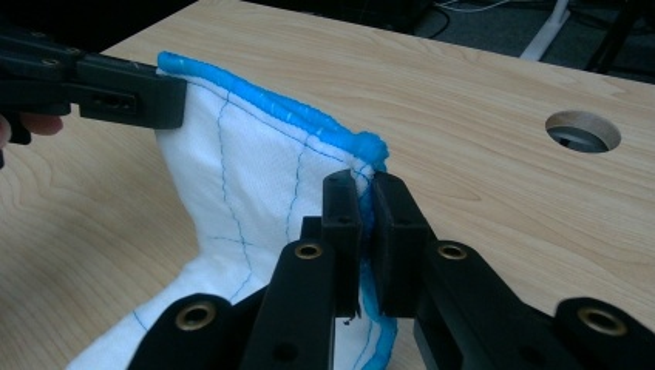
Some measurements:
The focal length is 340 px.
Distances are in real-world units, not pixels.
Prompt: how far between the spot at pixel 240,293 and the spot at pixel 96,100
Tell me briefly.
Response: Close to 4.9 inches.

Prompt: Less than 5.9 inches from the camera: is that where the spot at pixel 240,293 is? (Y/N)
Response: N

Prompt: What distance is there between the spot at pixel 74,184 and the spot at pixel 311,261? Tell me briefly.
Response: That's roughly 12.3 inches.

Prompt: How far is it from the spot at pixel 56,306 over to the spot at pixel 192,275? Tell me briefly.
Response: Just about 3.7 inches.

Prompt: what is distance of the spot at pixel 56,306 to the camera
Tell me briefly.
Response: Roughly 8.5 inches from the viewpoint.

